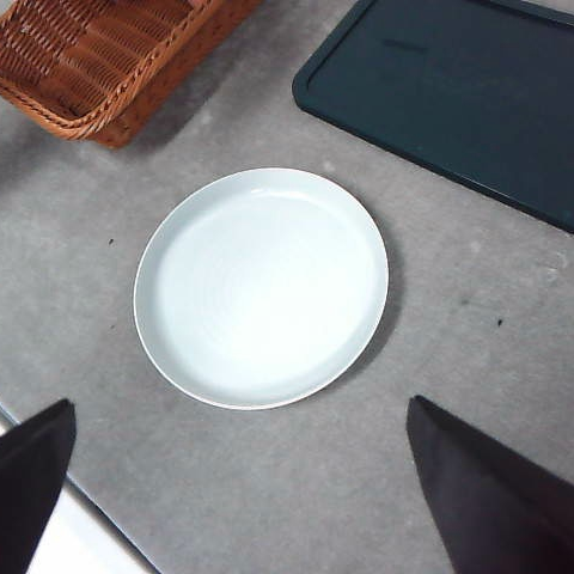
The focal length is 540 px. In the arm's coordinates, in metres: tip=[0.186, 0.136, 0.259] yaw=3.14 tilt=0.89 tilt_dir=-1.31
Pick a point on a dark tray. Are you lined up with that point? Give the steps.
Dark tray: at (490, 92)
Spot straight below the gripper: (358, 511)
Offset right in the picture ≈ 0.126 m
Offset up in the picture ≈ 0.288 m
Picture right, in the arm's axes = (cos(yaw), sin(yaw)) = (cos(3.14), sin(3.14)) = (-1.000, 0.002)
Picture up, in the arm's axes = (-sin(yaw), cos(yaw)) = (-0.002, -1.000)
Move = offset right · picture right + offset up · picture up = 0.126 · (-1.000, 0.002) + 0.288 · (-0.002, -1.000) = (-0.127, -0.288) m
Target = tip + move = (0.186, 0.136) + (-0.127, -0.288) = (0.059, -0.152) m
Distance to move = √((-0.127)² + (-0.288)²) = 0.315 m
Lined up (within 0.02 m)? 0.315 ≥ 0.02, so no
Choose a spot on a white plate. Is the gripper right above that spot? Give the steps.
White plate: at (262, 275)
Spot straight below the gripper: (358, 511)
Offset right in the picture ≈ -0.053 m
Offset up in the picture ≈ 0.161 m
Picture right, in the arm's axes = (cos(yaw), sin(yaw)) = (cos(3.14), sin(3.14)) = (-1.000, 0.002)
Picture up, in the arm's axes = (-sin(yaw), cos(yaw)) = (-0.002, -1.000)
Move = offset right · picture right + offset up · picture up = -0.053 · (-1.000, 0.002) + 0.161 · (-0.002, -1.000) = (0.053, -0.161) m
Target = tip + move = (0.186, 0.136) + (0.053, -0.161) = (0.239, -0.025) m
Distance to move = √(0.053² + (-0.161)²) = 0.169 m
Lined up (within 0.02 m)? 0.169 ≥ 0.02, so no
